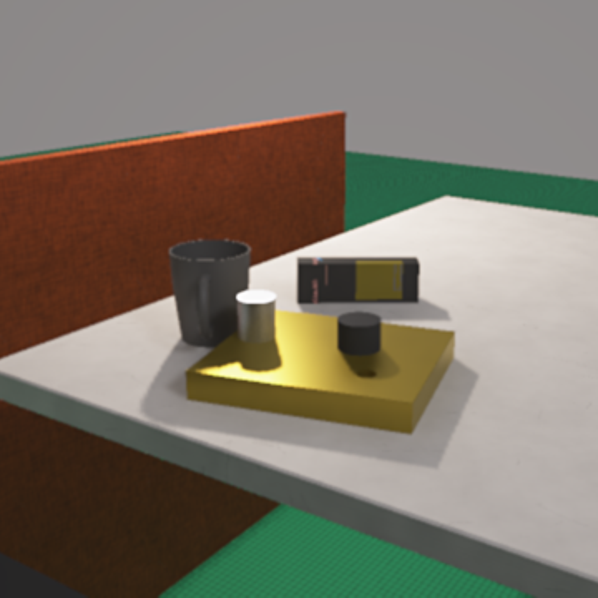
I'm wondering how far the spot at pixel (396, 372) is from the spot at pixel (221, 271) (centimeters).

About 20.8 cm

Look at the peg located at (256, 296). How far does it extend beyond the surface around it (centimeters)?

About 3.9 cm

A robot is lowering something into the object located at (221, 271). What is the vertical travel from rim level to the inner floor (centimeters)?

About 8.7 cm

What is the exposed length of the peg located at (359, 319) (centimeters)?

About 2.8 cm

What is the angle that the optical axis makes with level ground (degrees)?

About 19 deg

